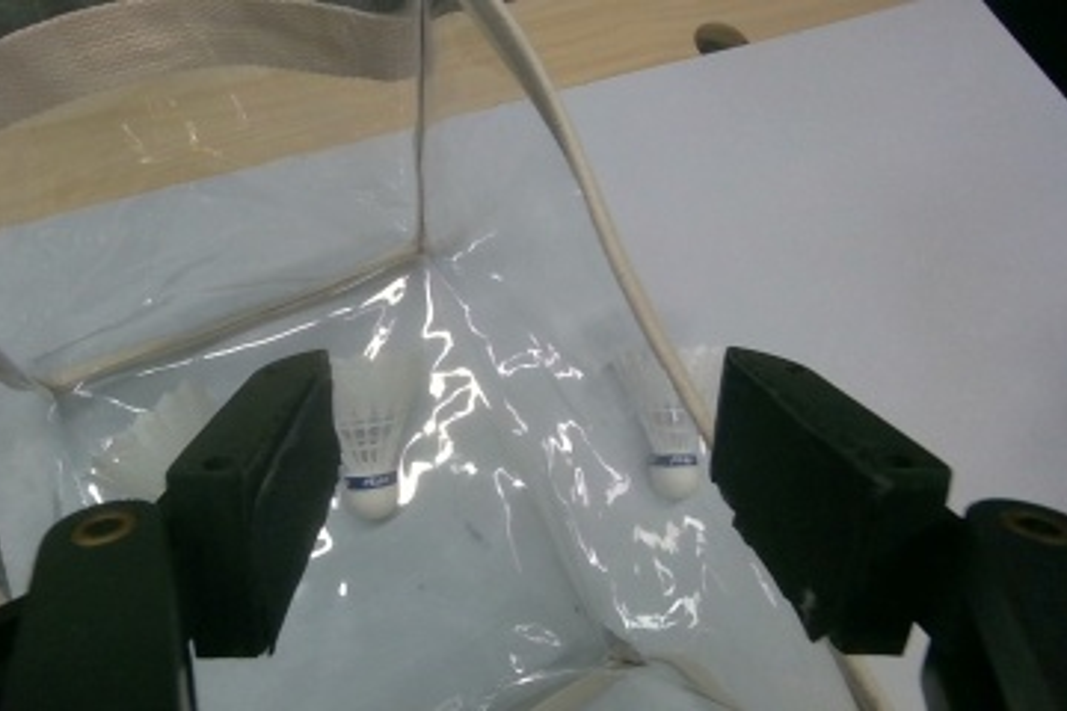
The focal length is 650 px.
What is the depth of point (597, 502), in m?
0.342
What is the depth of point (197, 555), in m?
0.070
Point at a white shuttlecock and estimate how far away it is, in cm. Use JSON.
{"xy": [668, 428], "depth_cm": 33.0}
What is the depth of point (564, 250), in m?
0.392
